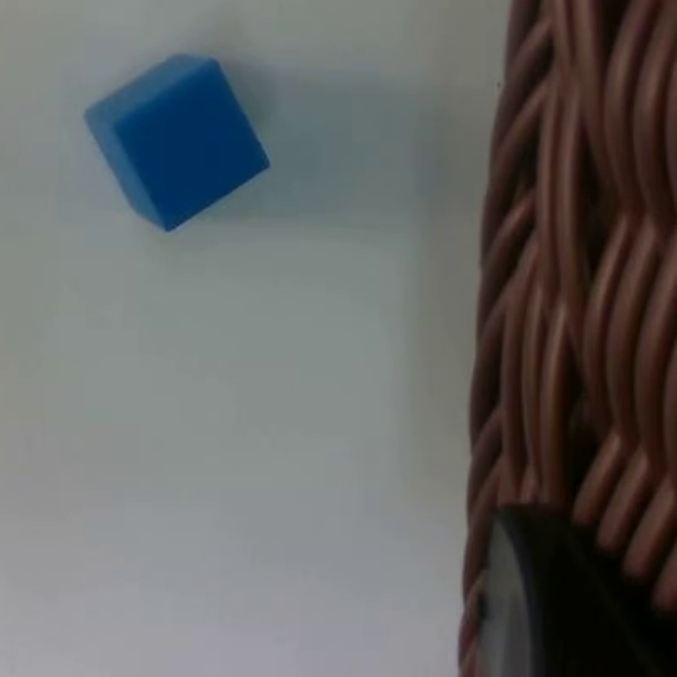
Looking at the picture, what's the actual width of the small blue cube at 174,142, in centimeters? about 3.6 cm
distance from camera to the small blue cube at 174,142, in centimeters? about 23.7 cm
